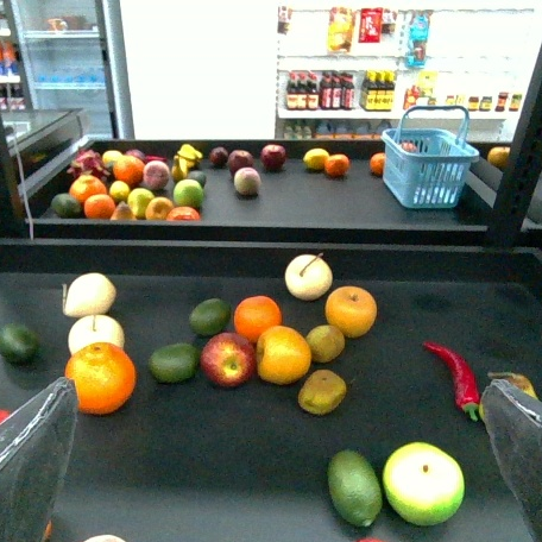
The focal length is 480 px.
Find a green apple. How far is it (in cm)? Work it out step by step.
Pixel: (423, 481)
Endpoints: (395, 511), (450, 456)
Size in the image = √((450 − 395)² + (511 − 456)²) = 78 px
Real size ≈ 8.6 cm
Distance = focal length × real size / size in the image = 480 × 8.6 / 78 = 52.9 cm
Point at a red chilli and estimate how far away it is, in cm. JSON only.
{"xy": [466, 389], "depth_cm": 67.5}
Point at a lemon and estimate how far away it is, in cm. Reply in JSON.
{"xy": [315, 157], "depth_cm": 161.7}
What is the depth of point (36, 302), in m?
0.913
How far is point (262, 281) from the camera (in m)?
0.982
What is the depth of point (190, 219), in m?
1.170
